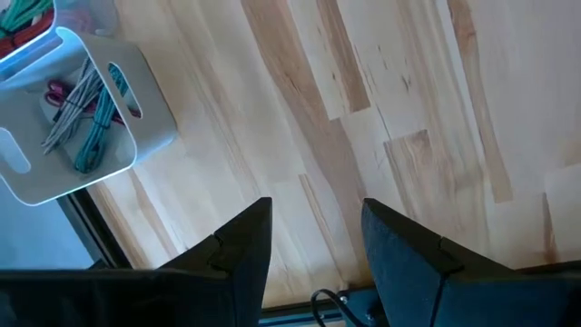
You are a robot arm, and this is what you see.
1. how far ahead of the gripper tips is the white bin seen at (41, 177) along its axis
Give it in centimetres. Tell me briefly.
About 24.1 centimetres, forward only.
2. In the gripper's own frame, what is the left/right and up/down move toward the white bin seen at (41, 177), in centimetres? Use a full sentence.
It's 32.7 centimetres left and 8.3 centimetres down in the gripper's frame.
